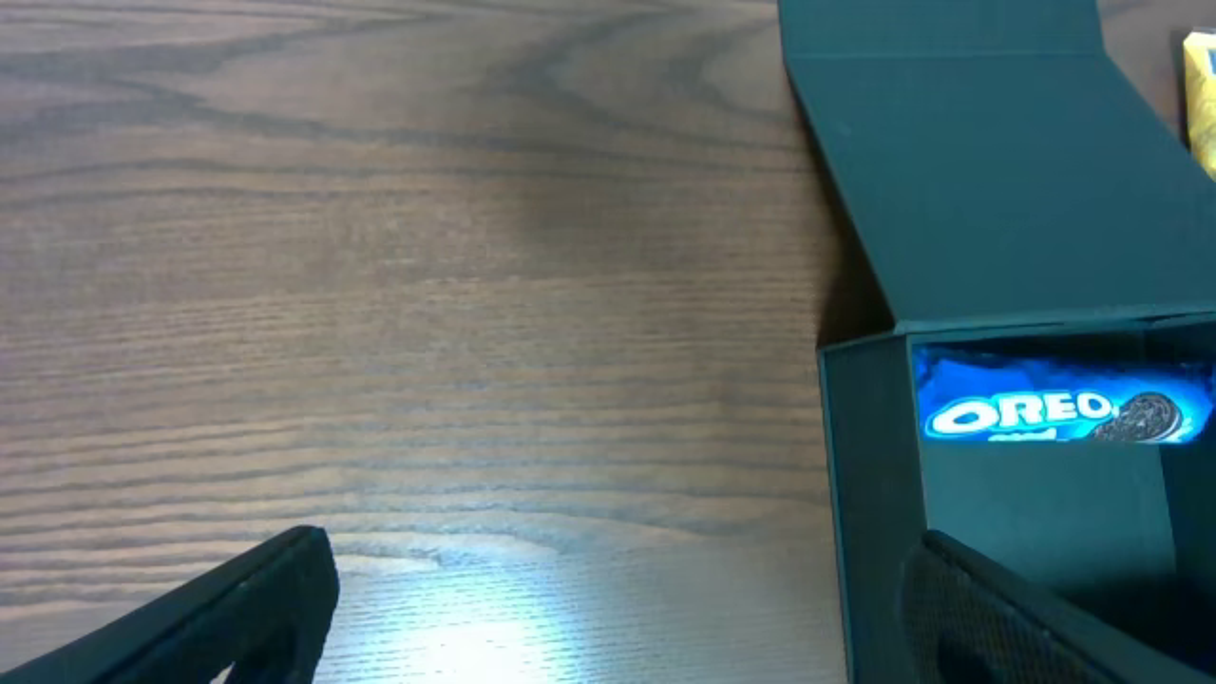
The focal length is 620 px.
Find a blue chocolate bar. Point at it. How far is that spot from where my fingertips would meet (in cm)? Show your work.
Where the fingertips would meet: pixel (606, 561), depth: about 9.5 cm
Blue chocolate bar: pixel (994, 398), depth: about 29.4 cm
Ahead = object depth - fingertip depth = 29.4 - 9.5 = 19.9 cm
Right of the fingertips: about 18.5 cm
Down from the fingertips: about -0.7 cm
Total distance = sqrt(ahead^2 + right^2 + down^2) = sqrt(19.9^2 + 18.5^2 + (-0.7)^2) = 27.2 cm
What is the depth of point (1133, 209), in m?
0.309
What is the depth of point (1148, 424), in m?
0.302
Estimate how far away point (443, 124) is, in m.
0.328
